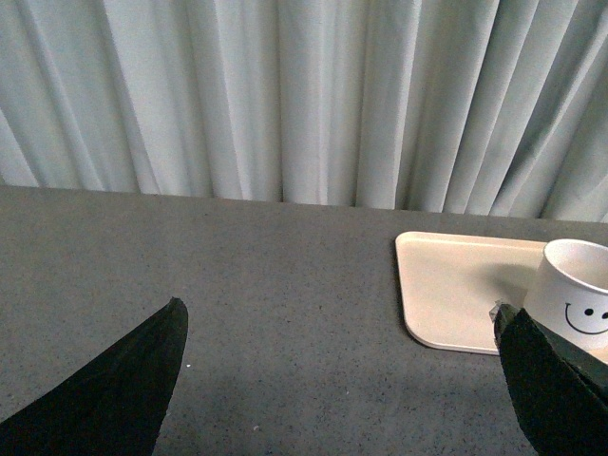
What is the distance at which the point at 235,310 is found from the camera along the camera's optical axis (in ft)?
1.460

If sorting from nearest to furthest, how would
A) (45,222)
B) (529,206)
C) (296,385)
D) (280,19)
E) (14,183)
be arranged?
(296,385)
(280,19)
(45,222)
(529,206)
(14,183)

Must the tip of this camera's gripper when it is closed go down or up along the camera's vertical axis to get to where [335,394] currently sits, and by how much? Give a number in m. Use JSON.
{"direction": "down", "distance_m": 0.128}

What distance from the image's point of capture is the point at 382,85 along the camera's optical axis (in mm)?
552

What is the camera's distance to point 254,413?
0.334 metres

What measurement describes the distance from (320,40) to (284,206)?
0.918ft

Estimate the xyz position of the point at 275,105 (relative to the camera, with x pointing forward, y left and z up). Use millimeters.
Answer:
(615, 44, 207)

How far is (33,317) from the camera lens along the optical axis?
430mm

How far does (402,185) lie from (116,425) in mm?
658

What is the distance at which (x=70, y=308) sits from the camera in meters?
0.444

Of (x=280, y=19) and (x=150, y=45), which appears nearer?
(x=280, y=19)

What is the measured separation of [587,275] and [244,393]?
0.372 meters

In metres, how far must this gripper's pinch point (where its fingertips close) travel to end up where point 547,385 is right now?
0.049

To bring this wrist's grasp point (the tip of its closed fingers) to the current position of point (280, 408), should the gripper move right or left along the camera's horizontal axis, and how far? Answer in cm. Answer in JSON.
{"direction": "left", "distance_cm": 2.9}

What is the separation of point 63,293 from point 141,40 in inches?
14.65

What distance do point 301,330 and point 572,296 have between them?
0.265 m

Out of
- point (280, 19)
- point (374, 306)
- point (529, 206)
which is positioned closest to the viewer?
point (374, 306)

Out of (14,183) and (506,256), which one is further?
(14,183)

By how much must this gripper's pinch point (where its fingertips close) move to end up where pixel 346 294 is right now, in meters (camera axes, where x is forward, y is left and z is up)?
(0.370, -0.045, -0.055)

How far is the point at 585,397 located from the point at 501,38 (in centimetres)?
55.0

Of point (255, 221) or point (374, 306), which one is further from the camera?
point (255, 221)

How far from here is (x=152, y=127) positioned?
622mm

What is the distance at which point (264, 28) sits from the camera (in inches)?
21.83

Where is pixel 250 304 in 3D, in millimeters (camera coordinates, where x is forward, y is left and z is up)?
(454, 63, -85)

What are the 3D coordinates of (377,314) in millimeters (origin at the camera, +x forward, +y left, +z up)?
(441, -86, -94)

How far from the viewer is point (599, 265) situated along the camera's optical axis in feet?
1.276

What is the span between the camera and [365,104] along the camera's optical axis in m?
0.592
